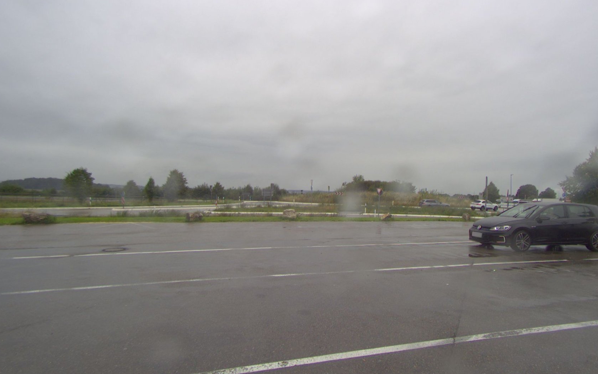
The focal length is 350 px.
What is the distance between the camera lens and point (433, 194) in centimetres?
6227

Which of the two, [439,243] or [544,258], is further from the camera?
[439,243]

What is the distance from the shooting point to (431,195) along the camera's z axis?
205 ft

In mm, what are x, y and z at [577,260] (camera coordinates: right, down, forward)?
(6778, 1725, 8469)

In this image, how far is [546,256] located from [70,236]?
46.0 ft

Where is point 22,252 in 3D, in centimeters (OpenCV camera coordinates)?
(-686, 155, 867)

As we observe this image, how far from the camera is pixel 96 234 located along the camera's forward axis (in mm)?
12026

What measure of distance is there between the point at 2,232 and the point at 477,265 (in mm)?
14627

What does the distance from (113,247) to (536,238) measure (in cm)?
1244

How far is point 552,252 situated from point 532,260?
208 cm

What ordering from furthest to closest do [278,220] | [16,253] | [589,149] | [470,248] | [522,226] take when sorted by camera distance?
[589,149] > [278,220] > [522,226] > [470,248] > [16,253]

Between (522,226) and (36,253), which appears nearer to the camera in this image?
(36,253)

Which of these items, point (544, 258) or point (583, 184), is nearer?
point (544, 258)

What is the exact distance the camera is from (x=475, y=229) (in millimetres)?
11541

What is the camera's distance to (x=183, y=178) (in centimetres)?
6097

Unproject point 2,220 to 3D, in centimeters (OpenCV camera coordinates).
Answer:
(-1245, 137, 1469)

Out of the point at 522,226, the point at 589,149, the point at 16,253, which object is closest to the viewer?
the point at 16,253

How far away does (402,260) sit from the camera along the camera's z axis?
26.9ft

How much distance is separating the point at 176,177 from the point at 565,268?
59.4m

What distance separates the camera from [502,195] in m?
48.2

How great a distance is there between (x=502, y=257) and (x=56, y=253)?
36.2ft

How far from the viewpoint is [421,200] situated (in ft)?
173

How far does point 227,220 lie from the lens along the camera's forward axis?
17.1 metres
